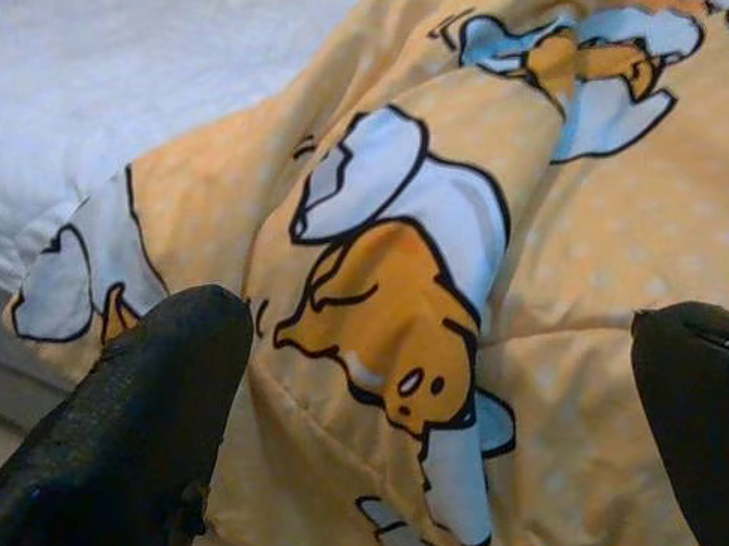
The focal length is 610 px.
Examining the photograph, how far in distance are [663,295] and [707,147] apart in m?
0.133

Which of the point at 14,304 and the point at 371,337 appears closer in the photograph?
the point at 371,337

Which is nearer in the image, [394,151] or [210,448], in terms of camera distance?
[210,448]

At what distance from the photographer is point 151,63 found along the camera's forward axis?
761mm

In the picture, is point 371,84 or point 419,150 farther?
point 371,84

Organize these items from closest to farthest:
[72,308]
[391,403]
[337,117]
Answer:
[391,403] < [337,117] < [72,308]

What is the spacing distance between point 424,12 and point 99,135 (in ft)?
1.148

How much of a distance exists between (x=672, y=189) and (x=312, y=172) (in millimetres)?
239

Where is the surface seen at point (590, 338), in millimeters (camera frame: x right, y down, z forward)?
(123, 36, 325)

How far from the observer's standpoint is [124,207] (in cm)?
51.3

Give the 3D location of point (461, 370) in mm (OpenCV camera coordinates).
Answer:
(53, 53, 331)

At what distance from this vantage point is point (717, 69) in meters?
0.450

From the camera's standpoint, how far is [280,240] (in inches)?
16.88

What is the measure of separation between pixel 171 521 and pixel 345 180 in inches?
14.23

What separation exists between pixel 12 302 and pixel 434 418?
16.92 inches

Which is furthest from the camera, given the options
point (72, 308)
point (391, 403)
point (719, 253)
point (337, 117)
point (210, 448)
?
point (72, 308)

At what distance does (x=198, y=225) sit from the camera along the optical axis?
1.505 ft

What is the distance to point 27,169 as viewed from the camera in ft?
2.068

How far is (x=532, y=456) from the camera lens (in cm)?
34.6

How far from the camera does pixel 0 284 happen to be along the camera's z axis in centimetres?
64.7

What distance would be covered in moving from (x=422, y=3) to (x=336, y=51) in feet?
0.314

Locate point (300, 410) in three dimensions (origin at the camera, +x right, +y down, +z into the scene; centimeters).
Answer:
(-4.5, 9.8, 43.9)

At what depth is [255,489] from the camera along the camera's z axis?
1.663 feet
